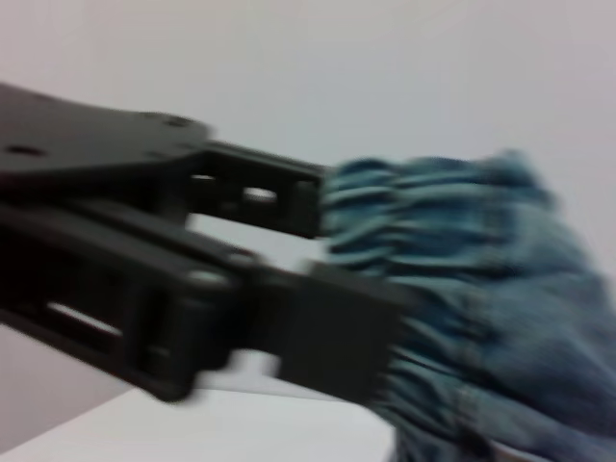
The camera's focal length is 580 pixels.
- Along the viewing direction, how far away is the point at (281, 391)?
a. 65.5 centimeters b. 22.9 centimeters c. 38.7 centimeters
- a
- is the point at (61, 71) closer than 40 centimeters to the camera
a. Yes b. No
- b
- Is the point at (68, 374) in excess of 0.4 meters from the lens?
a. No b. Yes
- b
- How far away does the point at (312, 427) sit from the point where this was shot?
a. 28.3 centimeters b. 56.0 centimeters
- b
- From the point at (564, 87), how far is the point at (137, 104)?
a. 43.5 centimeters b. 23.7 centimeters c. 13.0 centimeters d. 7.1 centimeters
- a
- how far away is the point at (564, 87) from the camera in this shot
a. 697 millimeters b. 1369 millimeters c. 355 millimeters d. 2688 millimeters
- c
